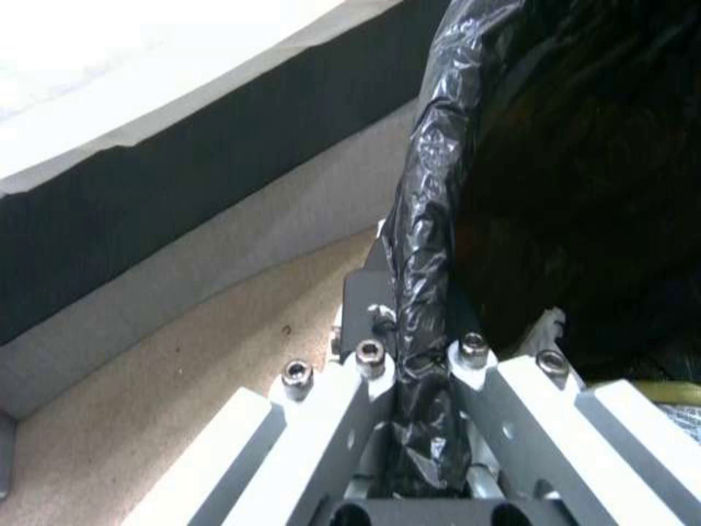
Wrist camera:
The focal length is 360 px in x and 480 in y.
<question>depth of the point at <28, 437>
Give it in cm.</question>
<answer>Looking through the camera, the point at <28, 437> is about 58.8 cm away.</answer>
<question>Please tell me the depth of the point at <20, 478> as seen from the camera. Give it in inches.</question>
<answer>The depth of the point at <20, 478> is 21.5 in.</answer>
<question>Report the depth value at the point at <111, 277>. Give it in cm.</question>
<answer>The distance between the lens and the point at <111, 277> is 47.1 cm.</answer>
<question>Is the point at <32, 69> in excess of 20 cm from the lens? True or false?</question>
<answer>true</answer>
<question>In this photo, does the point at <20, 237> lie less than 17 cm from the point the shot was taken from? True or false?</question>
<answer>false</answer>
